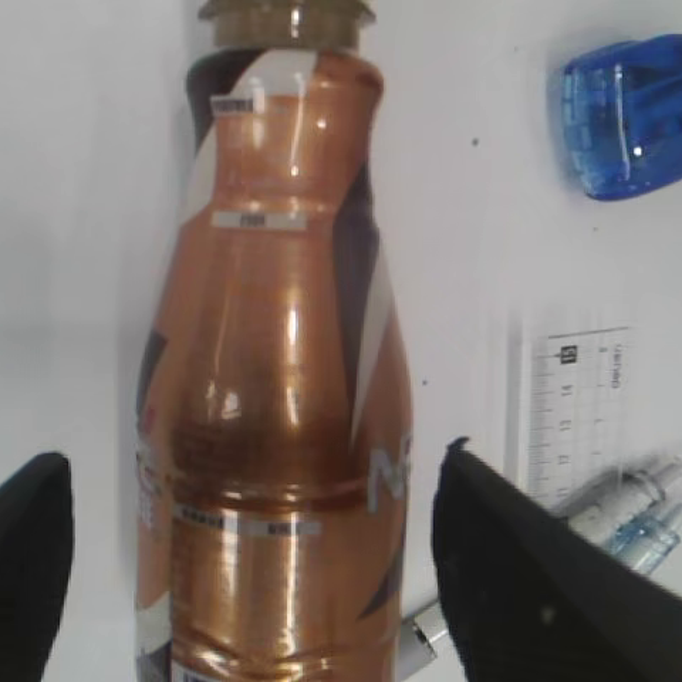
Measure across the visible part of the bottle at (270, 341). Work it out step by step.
Actual size ~ 4.7 cm
Edges: (149, 341), (399, 341)
Size in pixels = 399 - 149 = 250 px
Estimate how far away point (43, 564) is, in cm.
10.3
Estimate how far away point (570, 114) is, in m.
0.173
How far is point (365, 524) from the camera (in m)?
0.125
